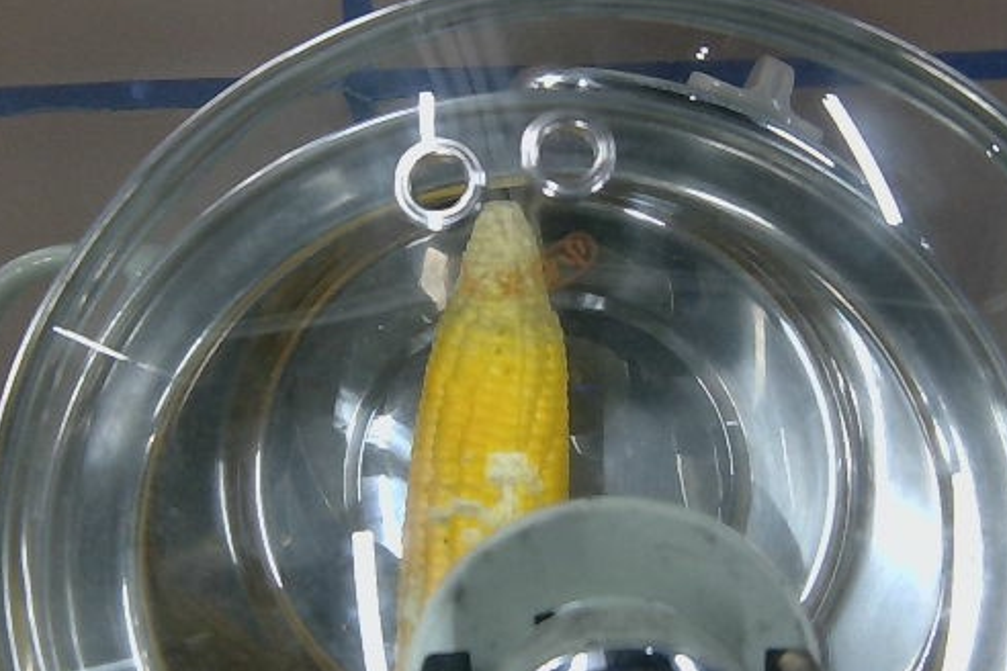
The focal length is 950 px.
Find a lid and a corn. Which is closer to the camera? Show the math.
Lid: at (913, 277), depth ≈ 20.9 cm
Corn: at (494, 399), depth ≈ 26.0 cm
Compare the depths: 20.9 < 26.0
Answer: lid
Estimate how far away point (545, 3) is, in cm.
17.1
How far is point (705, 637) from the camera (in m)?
0.136
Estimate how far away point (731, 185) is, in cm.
21.2
